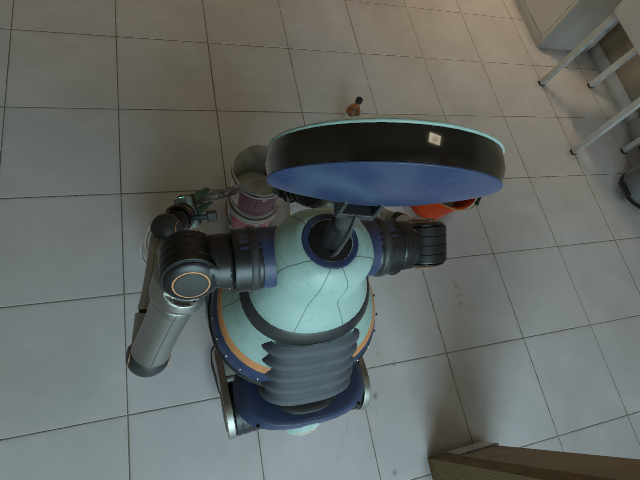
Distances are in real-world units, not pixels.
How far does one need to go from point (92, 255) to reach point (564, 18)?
2.869 m

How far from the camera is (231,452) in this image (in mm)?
1354

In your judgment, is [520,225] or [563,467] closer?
[563,467]

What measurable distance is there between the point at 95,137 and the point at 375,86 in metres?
1.358

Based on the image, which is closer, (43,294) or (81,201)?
(43,294)

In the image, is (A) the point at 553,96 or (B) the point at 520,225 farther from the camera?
(A) the point at 553,96

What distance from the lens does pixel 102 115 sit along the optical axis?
1690mm

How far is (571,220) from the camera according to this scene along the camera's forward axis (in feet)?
7.141

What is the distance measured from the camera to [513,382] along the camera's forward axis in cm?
172.4

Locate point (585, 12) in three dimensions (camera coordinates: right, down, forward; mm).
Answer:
(1597, -1368, 2479)

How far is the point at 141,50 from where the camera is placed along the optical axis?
186.3 cm

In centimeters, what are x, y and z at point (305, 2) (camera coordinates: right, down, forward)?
(-8.0, -130.9, 227.2)

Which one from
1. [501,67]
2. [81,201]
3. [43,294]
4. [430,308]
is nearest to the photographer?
[43,294]

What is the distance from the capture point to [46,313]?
1365 millimetres

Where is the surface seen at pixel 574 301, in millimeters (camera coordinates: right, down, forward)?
(1219, 295, 1975)

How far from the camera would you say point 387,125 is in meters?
0.376

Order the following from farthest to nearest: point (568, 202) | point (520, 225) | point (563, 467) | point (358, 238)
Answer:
point (568, 202), point (520, 225), point (563, 467), point (358, 238)

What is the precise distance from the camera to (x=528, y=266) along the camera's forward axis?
6.501 feet

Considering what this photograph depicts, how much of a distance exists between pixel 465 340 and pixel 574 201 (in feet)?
3.650

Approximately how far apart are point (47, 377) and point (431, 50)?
2.419m

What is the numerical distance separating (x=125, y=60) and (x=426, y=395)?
190.2 cm

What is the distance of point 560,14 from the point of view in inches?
98.51

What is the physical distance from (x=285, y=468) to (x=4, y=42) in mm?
1998
